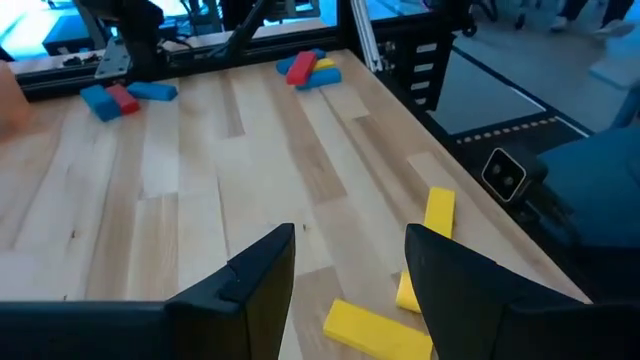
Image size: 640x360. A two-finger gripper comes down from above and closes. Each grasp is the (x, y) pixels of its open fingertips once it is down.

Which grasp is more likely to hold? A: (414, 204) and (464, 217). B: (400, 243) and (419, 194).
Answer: A

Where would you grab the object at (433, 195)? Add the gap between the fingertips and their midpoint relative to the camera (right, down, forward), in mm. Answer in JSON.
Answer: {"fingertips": [[414, 209], [462, 220]], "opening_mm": 46, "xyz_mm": [114, 31, 320]}

